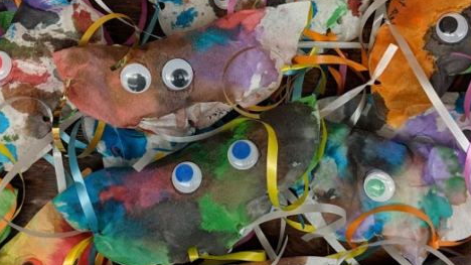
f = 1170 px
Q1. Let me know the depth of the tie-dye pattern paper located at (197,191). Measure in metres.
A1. 0.711 m.

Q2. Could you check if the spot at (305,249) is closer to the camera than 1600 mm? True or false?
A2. True.

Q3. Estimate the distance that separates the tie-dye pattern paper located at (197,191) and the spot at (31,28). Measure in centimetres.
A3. 14.8 cm.

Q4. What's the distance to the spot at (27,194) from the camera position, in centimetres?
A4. 76.4 cm.

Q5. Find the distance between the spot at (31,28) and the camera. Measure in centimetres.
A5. 73.6 cm.

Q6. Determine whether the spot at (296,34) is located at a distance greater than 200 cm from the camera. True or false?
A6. False.

